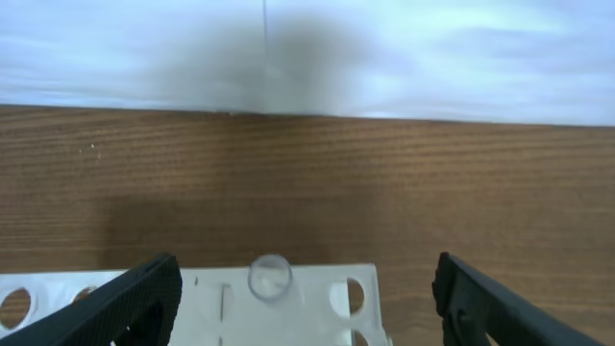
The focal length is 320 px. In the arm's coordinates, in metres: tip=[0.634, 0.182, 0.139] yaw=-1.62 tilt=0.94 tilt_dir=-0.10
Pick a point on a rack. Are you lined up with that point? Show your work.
Rack: at (317, 298)
Spot straight below the gripper: (298, 290)
Error right in the picture ≈ 0.009 m
Error up in the picture ≈ -0.004 m
Picture right, in the arm's axes = (cos(yaw), sin(yaw)) = (cos(-1.62), sin(-1.62)) = (-0.049, -0.999)
Picture up, in the arm's axes = (-sin(yaw), cos(yaw)) = (0.999, -0.049)
Move = error right * picture right + error up * picture up = 0.009 * (-0.049, -0.999) + (-0.004) * (0.999, -0.049) = (-0.004, -0.009) m
Goal = tip + move = (0.634, 0.182) + (-0.004, -0.009) = (0.630, 0.173) m
Length of the move = sqrt((-0.004)^2 + (-0.009)^2) = 0.010 m
Lined up (within 0.02 m)? 0.010 < 0.02, so yes
